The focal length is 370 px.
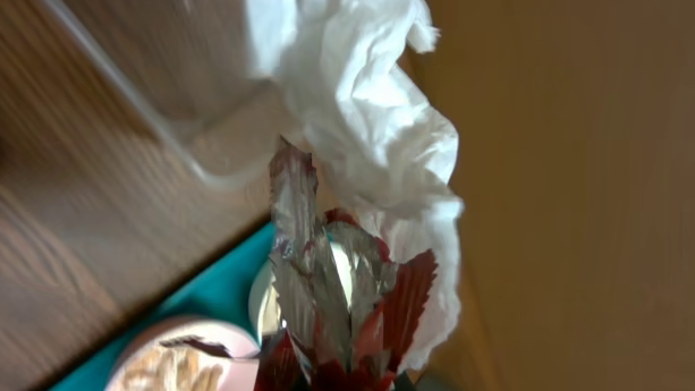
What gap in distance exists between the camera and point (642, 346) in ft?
1.442

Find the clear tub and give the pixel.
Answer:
(160, 86)

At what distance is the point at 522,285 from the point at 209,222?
444mm

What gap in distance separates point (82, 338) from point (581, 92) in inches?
17.93

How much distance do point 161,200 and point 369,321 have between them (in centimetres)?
25.6

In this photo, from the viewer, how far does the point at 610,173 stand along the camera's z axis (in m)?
0.352

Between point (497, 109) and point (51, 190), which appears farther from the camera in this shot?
point (497, 109)

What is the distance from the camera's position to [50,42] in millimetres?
232

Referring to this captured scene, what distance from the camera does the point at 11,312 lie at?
0.240 meters

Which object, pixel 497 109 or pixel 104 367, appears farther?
pixel 497 109

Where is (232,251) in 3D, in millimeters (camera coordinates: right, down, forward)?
(-101, 49, 326)

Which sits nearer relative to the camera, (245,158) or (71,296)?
(71,296)

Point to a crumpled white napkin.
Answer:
[364, 119]

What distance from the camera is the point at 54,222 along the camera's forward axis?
9.70 inches

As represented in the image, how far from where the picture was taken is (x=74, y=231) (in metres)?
0.254

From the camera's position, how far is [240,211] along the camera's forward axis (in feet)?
1.079

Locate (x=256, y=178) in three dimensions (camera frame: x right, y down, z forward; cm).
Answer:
(-8.2, -1.5, 33.4)

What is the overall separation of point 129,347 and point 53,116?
17.1cm

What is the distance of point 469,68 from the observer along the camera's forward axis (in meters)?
0.398
